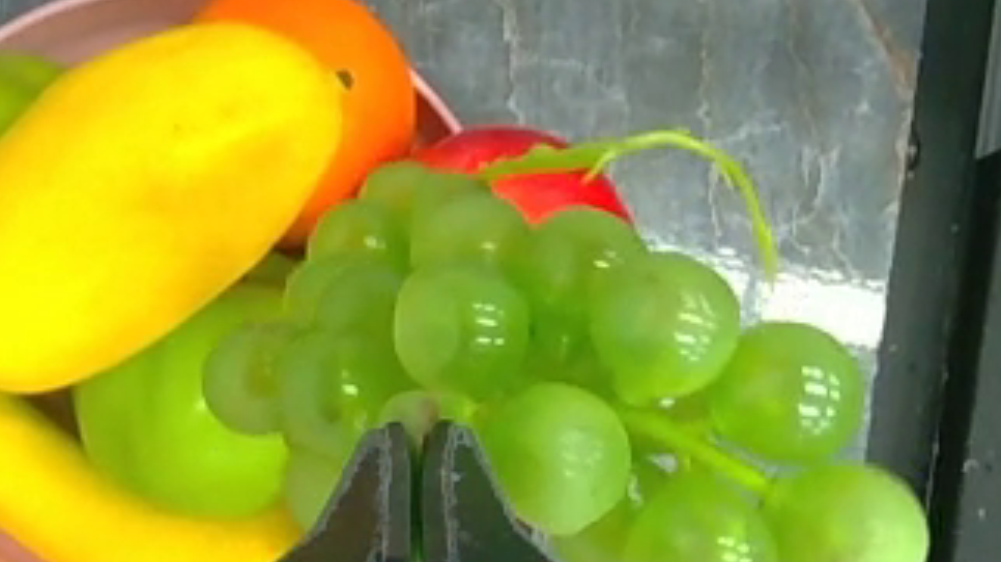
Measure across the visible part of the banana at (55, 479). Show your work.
Real size ≈ 3.3 cm
Opposite edges: (24, 543), (76, 437)
Size in the image = sqrt((76 - 24)^2 + (543 - 437)^2) = 118 px
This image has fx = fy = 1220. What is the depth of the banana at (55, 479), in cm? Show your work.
Distance = focal length * real size / size in the image = 1220 * 3.3 / 118 = 34.1 cm
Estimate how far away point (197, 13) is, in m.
0.338
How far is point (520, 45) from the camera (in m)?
0.415
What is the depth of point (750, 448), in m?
0.160
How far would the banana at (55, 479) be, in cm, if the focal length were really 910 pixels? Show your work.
Distance = focal length * real size / size in the image = 910 * 3.3 / 118 = 25.4 cm
